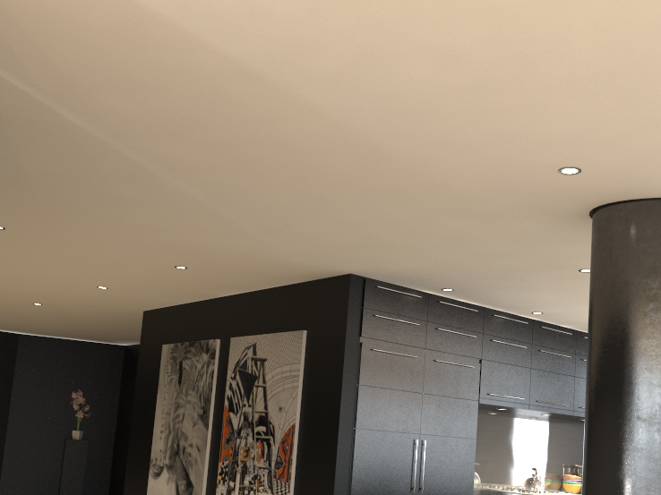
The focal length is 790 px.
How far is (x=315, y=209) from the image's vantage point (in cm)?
465

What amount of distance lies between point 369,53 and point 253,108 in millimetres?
708

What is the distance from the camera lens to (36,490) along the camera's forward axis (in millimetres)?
12199

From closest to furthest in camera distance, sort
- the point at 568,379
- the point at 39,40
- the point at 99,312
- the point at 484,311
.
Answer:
the point at 39,40, the point at 484,311, the point at 568,379, the point at 99,312

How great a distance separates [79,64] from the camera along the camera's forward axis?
3.09 m

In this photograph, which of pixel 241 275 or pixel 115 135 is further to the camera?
pixel 241 275

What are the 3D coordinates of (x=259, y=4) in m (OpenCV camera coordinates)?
(-0.22, -0.74, 2.57)

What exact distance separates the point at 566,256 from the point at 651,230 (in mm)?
1283

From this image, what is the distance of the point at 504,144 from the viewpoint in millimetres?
3458

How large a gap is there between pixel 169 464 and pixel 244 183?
4516mm

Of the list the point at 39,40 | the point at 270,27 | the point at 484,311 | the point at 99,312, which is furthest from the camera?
the point at 99,312

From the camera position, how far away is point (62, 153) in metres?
4.08

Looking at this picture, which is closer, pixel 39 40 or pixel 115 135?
pixel 39 40

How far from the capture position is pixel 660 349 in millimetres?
3747

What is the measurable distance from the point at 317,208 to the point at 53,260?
3.07 metres

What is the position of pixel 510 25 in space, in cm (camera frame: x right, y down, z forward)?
(56, -68, 254)

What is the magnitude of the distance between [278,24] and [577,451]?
754 cm

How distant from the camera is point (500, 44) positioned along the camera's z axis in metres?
2.65

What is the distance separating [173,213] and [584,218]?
2.45 metres

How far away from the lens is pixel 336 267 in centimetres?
608

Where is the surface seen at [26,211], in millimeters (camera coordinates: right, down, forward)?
(-1955, -221, 5245)

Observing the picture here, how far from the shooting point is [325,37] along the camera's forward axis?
2.72 meters

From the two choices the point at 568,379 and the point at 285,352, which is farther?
the point at 568,379
